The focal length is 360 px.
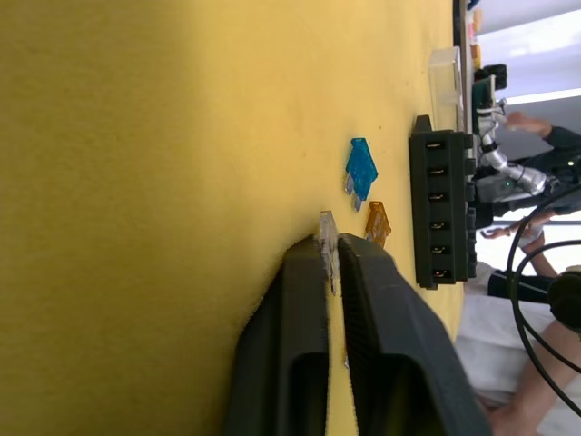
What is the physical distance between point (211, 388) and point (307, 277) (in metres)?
0.03

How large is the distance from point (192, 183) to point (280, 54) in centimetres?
4.3

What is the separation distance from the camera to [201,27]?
63mm

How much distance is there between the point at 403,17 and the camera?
20.5 centimetres

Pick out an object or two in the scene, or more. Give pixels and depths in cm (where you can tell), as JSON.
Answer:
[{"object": "clear cover", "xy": [442, 74]}, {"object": "small grey fuse", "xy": [327, 247], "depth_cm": 9.0}]

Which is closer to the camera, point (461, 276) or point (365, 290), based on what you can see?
point (365, 290)

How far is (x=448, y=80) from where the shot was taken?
0.29m

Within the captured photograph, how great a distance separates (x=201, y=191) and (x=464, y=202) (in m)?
0.19

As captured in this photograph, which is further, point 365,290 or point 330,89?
point 330,89

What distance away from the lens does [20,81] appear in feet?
0.13

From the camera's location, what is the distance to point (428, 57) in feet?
0.94

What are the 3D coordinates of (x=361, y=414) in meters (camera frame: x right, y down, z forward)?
(0.014, 0.038, 0.066)

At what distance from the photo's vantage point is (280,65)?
0.278 feet

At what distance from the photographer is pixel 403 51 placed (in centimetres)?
20.4

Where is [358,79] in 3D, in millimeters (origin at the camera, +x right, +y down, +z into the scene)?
(26, -50, 132)

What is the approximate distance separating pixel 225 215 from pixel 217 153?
1.2cm

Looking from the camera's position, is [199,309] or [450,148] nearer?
[199,309]

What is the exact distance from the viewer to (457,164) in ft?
0.67
